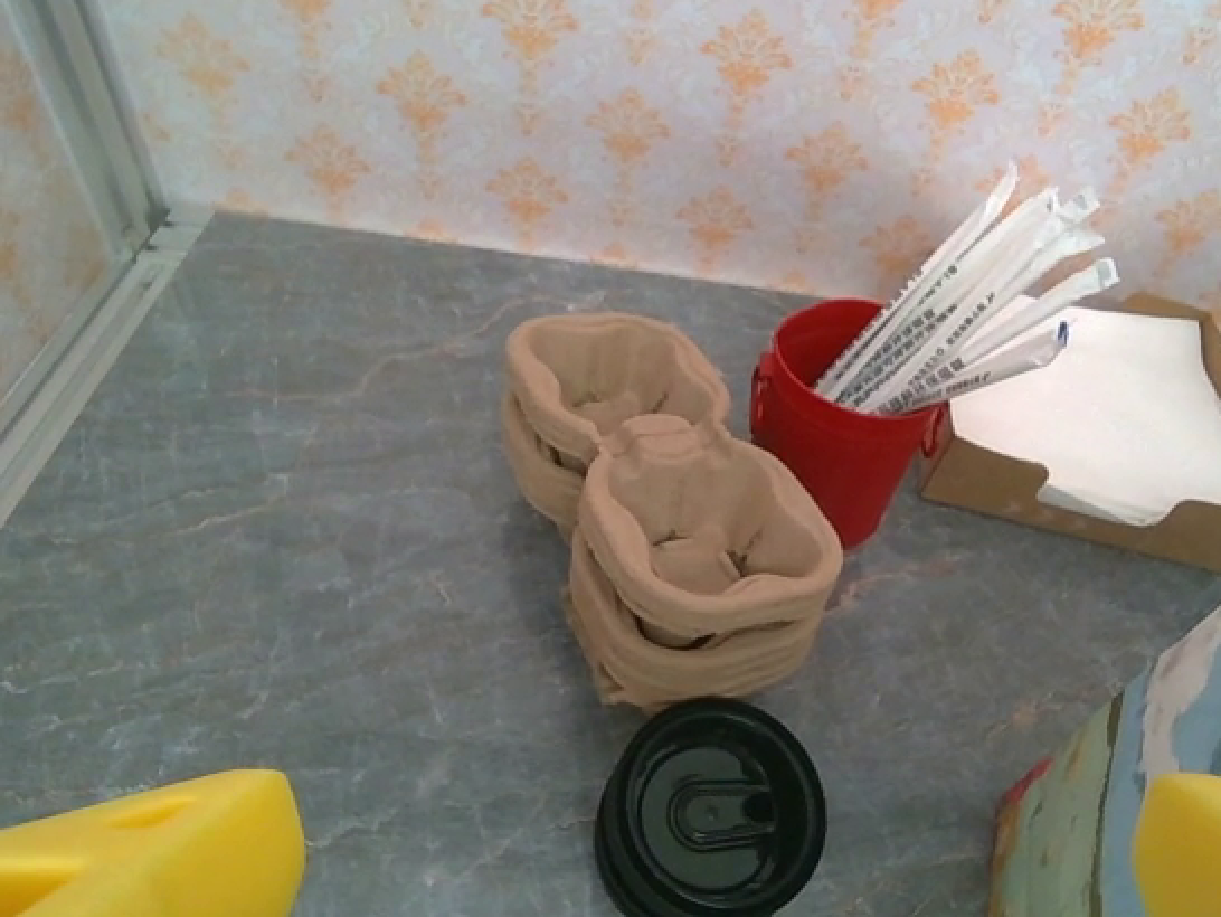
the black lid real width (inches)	3.9
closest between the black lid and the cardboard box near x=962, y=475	black lid
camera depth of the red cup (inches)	18.1
